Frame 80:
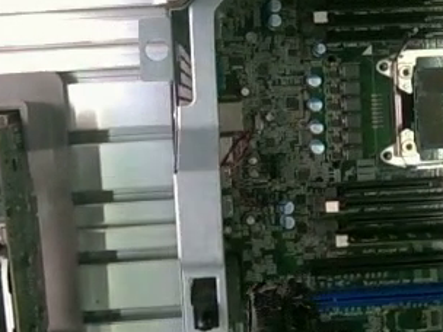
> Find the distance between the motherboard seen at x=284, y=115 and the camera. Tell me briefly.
Approximately 35.5 cm.
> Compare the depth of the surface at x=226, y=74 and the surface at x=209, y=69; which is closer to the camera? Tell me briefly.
The surface at x=209, y=69, it seems.
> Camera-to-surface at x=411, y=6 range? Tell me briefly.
It's about 34.6 cm away.
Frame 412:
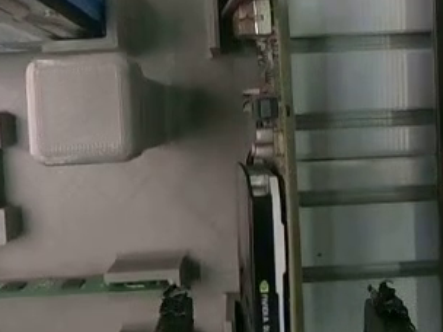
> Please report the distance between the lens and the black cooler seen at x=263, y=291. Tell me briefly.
I'd estimate 22.0 cm.
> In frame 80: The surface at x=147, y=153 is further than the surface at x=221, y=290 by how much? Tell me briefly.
Depth difference is 16.5 cm.
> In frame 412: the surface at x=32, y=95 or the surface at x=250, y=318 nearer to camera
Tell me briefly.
Should be the surface at x=32, y=95.
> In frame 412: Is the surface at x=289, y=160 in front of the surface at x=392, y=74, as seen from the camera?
Yes.
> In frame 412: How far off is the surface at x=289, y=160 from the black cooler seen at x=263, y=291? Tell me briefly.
Somewhere around 5.1 cm.
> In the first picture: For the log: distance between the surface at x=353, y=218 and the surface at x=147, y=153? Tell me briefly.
That's roughly 13.8 cm.
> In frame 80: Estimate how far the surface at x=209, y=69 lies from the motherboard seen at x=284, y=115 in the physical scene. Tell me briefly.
approx 14.1 cm
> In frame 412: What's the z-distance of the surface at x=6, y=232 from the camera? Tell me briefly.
Around 28.6 cm.
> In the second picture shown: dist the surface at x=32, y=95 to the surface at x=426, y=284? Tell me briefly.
Somewhere around 22.8 cm.
